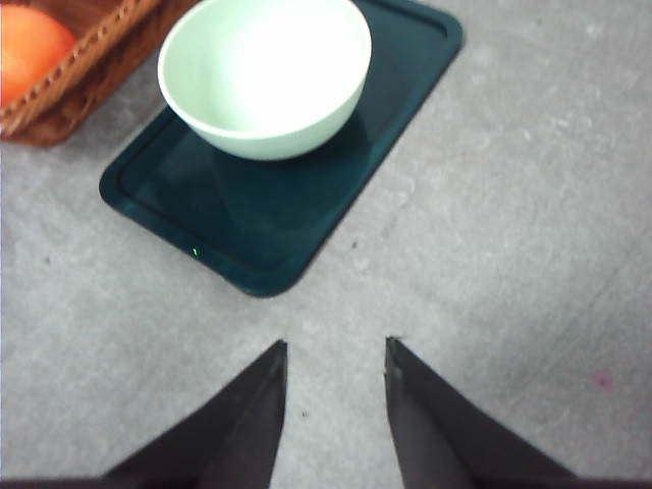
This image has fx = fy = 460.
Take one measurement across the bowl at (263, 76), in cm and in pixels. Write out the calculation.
Physical size ≈ 12.2 cm
Opposite edges: (159, 79), (364, 79)
Size in pixels = 364 - 159 = 205 px
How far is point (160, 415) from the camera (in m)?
0.261
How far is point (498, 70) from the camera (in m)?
0.349
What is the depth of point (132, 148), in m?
0.337
